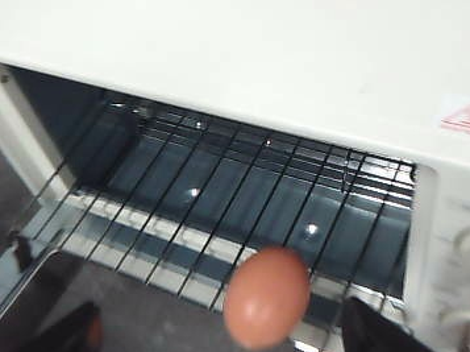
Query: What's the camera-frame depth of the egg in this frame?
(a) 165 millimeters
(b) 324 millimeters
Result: b
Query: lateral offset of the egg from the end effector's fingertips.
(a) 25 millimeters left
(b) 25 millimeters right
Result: b
